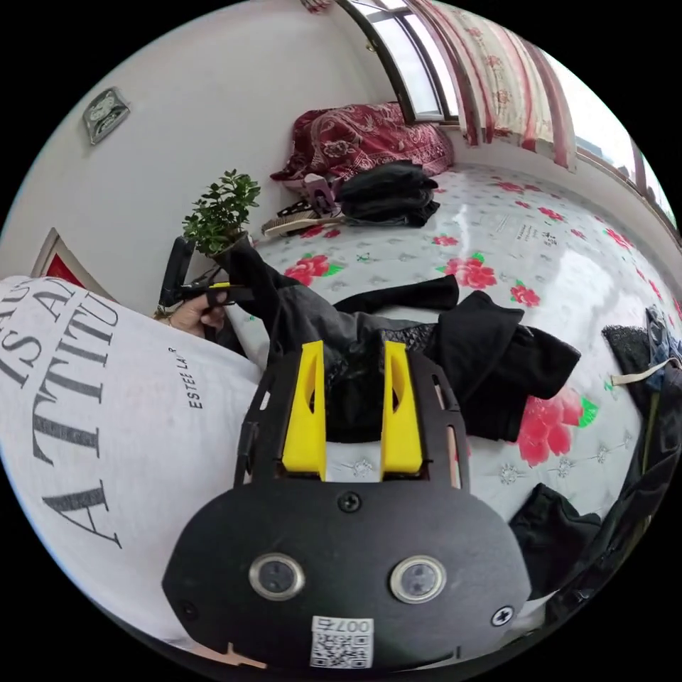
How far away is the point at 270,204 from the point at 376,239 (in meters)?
0.974

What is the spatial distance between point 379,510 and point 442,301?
1.576 ft

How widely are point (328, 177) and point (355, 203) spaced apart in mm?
470

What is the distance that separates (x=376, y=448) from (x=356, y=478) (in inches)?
2.47

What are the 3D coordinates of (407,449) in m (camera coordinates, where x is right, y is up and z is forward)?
(0.023, -0.035, 0.062)

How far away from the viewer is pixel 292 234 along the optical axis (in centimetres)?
102.4

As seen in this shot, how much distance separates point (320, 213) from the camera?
105.8cm

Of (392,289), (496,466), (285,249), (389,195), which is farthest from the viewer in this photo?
(285,249)

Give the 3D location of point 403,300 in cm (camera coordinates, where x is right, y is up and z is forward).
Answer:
(15.3, 12.1, 47.9)

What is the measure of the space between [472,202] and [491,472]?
1099 mm

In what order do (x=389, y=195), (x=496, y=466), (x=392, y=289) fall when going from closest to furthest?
(x=496, y=466) < (x=392, y=289) < (x=389, y=195)

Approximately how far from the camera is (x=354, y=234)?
2.578 ft

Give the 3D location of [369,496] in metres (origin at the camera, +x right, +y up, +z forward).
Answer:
(0.007, -0.040, 0.045)

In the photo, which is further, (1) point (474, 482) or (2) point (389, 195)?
(2) point (389, 195)

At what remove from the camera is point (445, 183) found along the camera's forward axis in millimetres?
918

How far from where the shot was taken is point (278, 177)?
3.388 feet

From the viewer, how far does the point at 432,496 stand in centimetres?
4.3

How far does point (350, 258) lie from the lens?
0.679m

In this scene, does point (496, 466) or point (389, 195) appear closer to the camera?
point (496, 466)

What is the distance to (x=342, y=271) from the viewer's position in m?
0.651

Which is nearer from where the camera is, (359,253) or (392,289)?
(392,289)

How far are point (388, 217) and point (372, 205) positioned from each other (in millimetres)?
84

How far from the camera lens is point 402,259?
59.0cm
